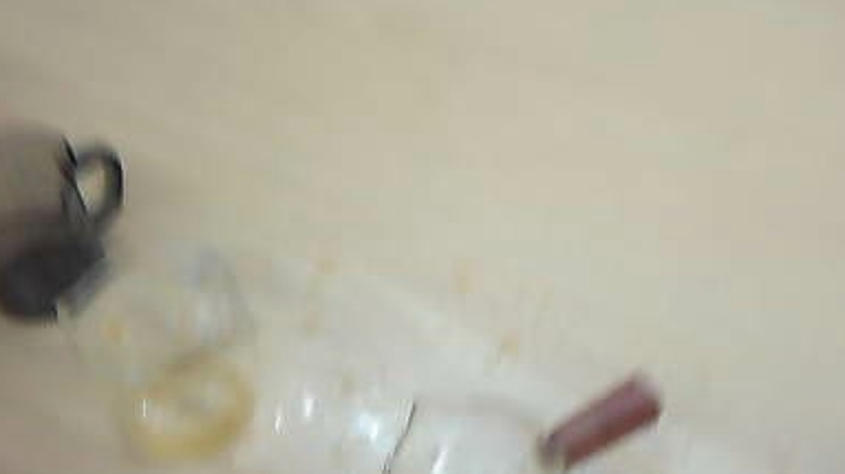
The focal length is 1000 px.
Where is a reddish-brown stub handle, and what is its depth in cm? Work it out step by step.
Location: (627, 406)
Edge pixels: (545, 457), (654, 391)
Span in the image = √((654 - 545)² + (457 - 391)²) = 127 px
Real span ≈ 4.5 cm
Distance from the camera = focal length × real span / span in the image = 1000 × 4.5 / 127 = 35.4 cm
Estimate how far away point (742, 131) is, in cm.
50.6
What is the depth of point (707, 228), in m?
0.464
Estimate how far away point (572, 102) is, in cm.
51.9
